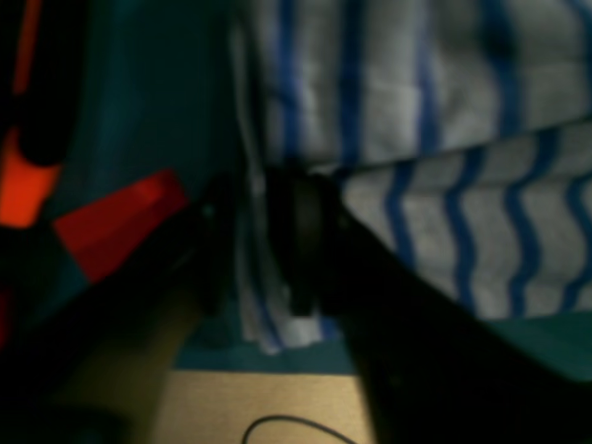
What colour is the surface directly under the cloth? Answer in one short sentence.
The surface under the cloth is dark teal.
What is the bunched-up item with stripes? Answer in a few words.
A piece of striped cloth
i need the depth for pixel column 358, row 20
~0.103m
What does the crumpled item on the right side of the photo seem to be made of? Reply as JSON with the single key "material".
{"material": "fabric"}
